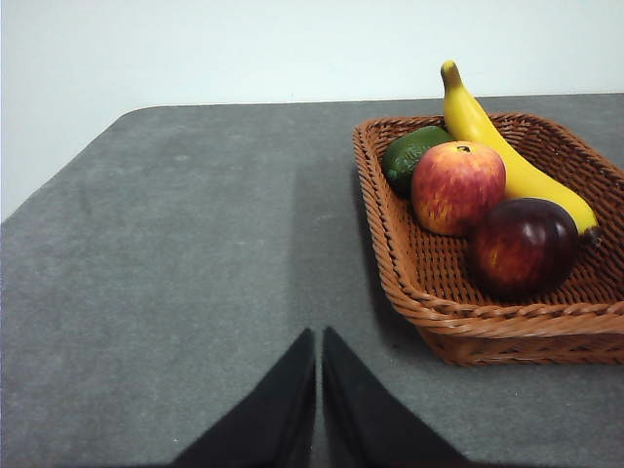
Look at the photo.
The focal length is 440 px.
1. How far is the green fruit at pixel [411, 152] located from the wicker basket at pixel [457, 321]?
Going straight from the green fruit at pixel [411, 152] to the wicker basket at pixel [457, 321] covers 208 millimeters.
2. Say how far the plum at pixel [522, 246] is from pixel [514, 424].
From the plum at pixel [522, 246] to pixel [514, 424] it is 98 millimeters.
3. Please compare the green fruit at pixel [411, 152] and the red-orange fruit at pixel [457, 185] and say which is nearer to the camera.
Of the green fruit at pixel [411, 152] and the red-orange fruit at pixel [457, 185], the one in front from the camera's view is the red-orange fruit.
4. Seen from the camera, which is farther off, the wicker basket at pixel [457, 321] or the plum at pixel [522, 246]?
Comparing the wicker basket at pixel [457, 321] with the plum at pixel [522, 246], the object at greater depth is the plum.
